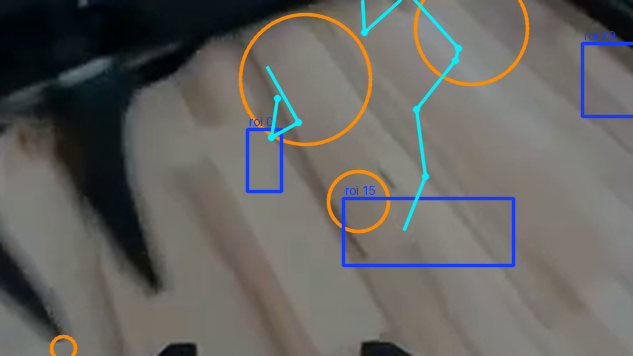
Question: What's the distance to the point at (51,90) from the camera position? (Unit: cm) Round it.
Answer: 25 centimeters

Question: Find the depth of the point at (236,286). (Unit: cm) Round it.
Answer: 43 centimeters

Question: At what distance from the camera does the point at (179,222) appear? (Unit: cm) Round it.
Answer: 47 centimeters

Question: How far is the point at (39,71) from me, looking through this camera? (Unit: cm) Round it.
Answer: 25 centimeters

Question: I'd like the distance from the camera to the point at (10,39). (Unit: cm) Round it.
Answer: 23 centimeters

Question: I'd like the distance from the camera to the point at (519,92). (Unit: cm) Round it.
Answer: 53 centimeters

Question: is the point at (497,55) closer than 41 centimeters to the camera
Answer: no

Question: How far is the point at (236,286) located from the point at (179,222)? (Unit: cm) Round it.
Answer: 7 centimeters

